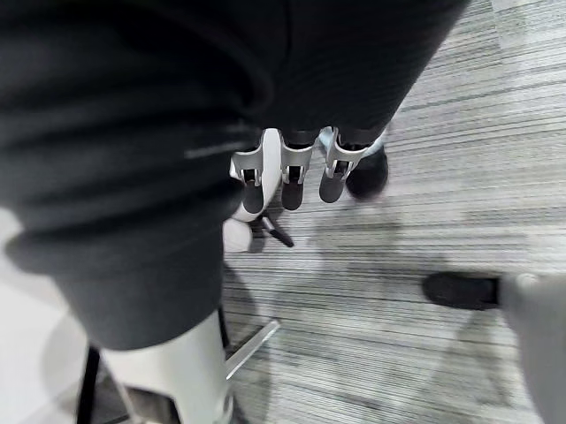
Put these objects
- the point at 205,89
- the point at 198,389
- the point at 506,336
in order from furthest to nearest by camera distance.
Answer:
the point at 506,336 > the point at 198,389 > the point at 205,89

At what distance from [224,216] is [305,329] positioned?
0.62 meters

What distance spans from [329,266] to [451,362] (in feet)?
0.94

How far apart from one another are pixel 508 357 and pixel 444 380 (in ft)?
0.37

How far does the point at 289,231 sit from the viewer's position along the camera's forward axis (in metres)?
0.69

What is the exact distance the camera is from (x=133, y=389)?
6.7 centimetres

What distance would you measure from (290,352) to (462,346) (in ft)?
1.15

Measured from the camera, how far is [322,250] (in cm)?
64.2

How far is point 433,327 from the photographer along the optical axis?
51.8cm

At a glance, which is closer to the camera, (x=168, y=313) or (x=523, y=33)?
(x=168, y=313)

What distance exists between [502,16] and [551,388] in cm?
67.3

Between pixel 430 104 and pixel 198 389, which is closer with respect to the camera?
pixel 198 389

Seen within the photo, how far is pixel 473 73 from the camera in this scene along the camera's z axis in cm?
54.0

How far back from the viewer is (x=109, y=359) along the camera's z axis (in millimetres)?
64

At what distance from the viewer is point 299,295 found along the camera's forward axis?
25.64 inches

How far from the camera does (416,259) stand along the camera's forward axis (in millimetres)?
546

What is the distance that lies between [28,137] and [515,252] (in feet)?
2.10

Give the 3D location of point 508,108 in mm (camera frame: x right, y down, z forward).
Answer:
(444, -218, 505)

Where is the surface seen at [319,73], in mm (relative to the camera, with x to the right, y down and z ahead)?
(9, -30, 55)

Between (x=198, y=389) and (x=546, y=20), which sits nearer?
(x=198, y=389)

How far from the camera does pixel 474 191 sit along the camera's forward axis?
51.4cm

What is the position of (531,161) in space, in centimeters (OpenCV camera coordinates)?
(46.5, -11.1, 47.9)

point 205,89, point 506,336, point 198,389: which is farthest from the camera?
point 506,336
